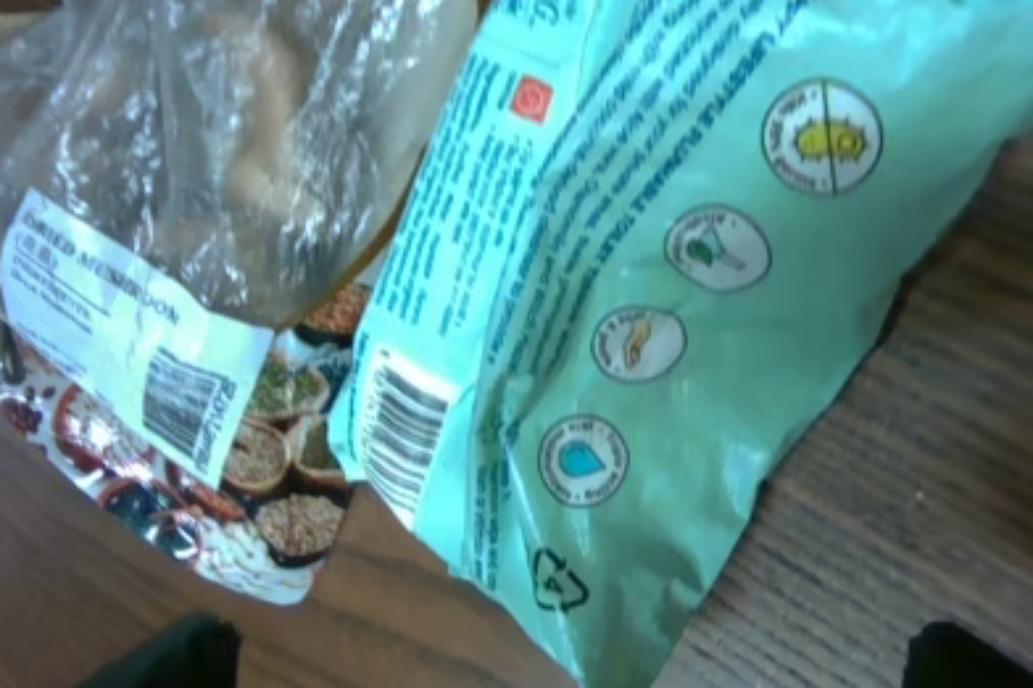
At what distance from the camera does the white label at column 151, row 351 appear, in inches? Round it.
~6 in.

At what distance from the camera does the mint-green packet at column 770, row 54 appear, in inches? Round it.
~4 in.

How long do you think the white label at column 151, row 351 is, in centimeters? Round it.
~5 cm.

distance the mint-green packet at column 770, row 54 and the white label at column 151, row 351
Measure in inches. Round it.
~4 in.

